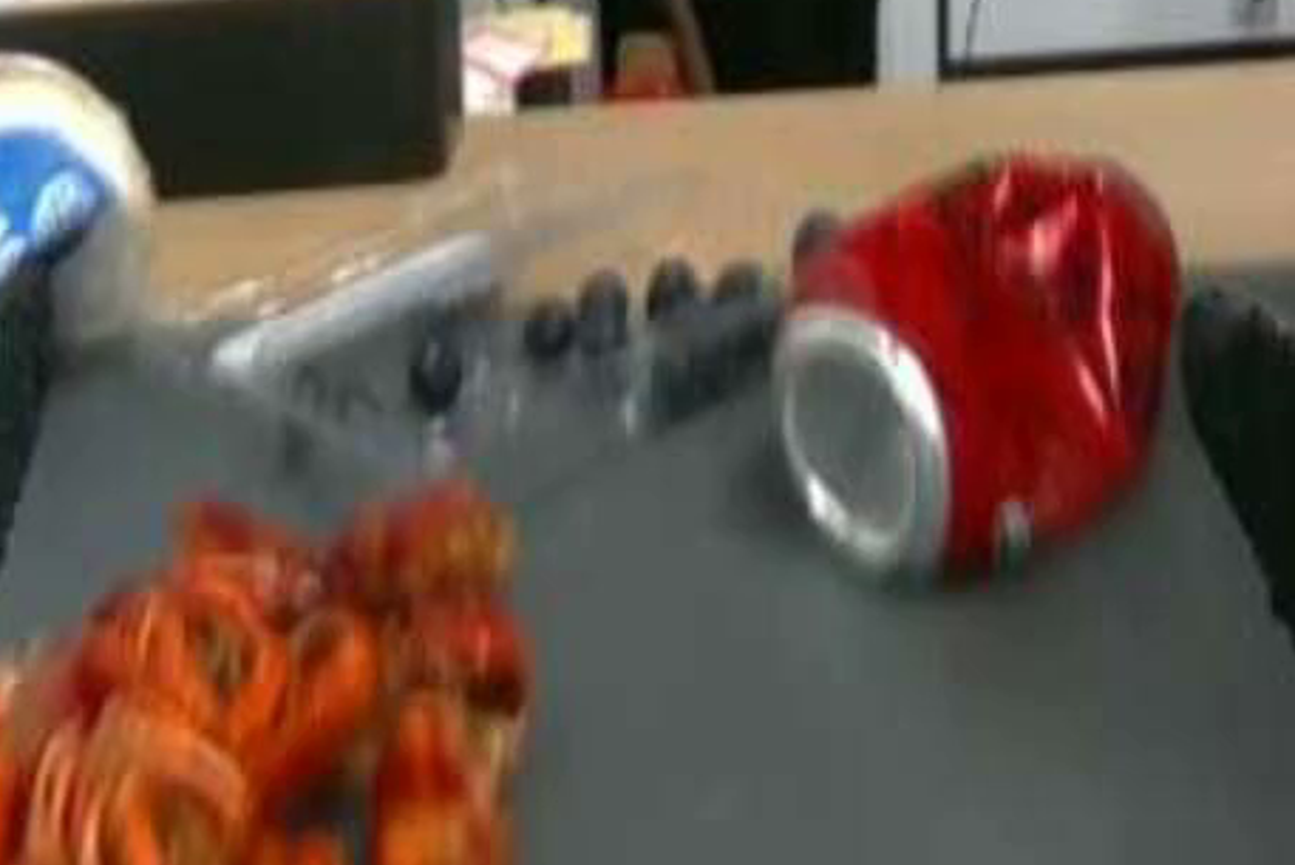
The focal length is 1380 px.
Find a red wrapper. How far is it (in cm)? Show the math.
Position in the image: (976, 333)
Edge pixels: (979, 165), (979, 565)
Size in the image = 565 - 165 = 400 px
Actual size ≈ 10.3 cm
Distance from the camera = focal length · actual size / size in the image = 1380 · 10.3 / 400 = 35.5 cm
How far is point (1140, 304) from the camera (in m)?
0.387
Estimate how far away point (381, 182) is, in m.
0.673
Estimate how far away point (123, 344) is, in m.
0.520
